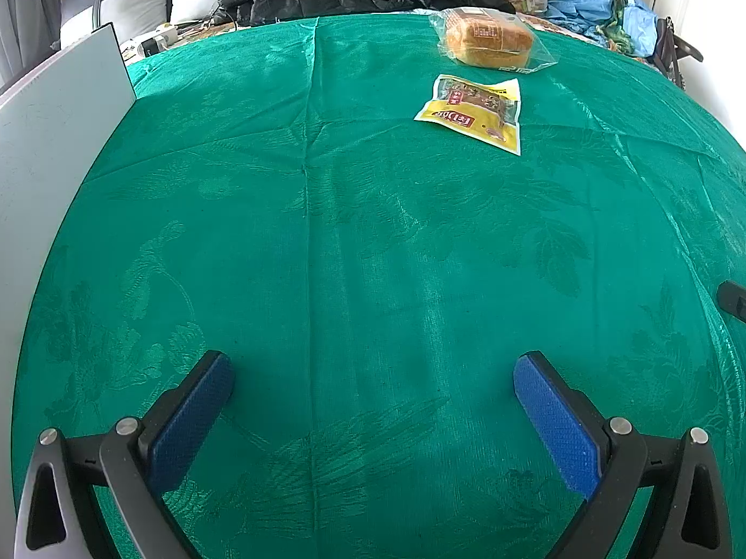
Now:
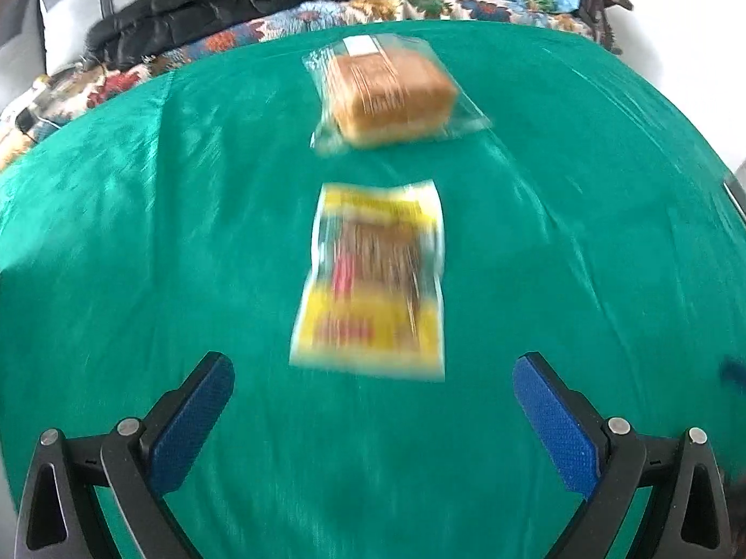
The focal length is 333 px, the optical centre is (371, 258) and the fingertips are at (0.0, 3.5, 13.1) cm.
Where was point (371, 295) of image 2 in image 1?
[473, 105]
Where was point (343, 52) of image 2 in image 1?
[459, 11]
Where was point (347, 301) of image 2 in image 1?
[457, 105]
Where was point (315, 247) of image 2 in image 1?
[436, 89]
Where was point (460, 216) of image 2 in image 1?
[533, 104]
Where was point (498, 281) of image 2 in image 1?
[557, 132]
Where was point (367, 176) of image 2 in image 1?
[471, 76]
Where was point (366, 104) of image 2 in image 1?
[475, 30]
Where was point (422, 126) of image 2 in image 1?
[510, 57]
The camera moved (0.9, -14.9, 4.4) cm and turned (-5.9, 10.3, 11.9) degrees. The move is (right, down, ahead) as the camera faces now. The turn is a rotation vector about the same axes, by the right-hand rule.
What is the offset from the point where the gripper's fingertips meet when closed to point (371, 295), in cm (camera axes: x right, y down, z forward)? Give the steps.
Match in image 1: (473, 105)
Lens distortion: too large to triangulate
Depth ≈ 15.5 cm
Right of the camera = (x - centre x) * depth / focal length = (371 - 371) * 15.5 / 333 = 0.0 cm
Down from the camera = (y - centre y) * depth / focal length = (295 - 258) * 15.5 / 333 = 1.7 cm
Offset = (right, down, depth) - fingertips = (0.0, 1.7, 15.5) - (0.0, 3.5, 13.1) = (0.0, -1.8, 2.4) cm
Would closing now pinch that exact spot? no
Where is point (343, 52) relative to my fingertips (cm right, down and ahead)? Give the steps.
Match in image 1: (459, 11)
Lens distortion: too large to triangulate
Depth ≈ 19.9 cm
Right of the camera ≈ -2.0 cm
Down from the camera ≈ -14.3 cm
Offset = (right, down, depth) - fingertips = (-2.0, -14.3, 19.9) - (0.0, 3.5, 13.1) = (-2.0, -17.8, 6.8) cm
Would closing now pinch that exact spot? no
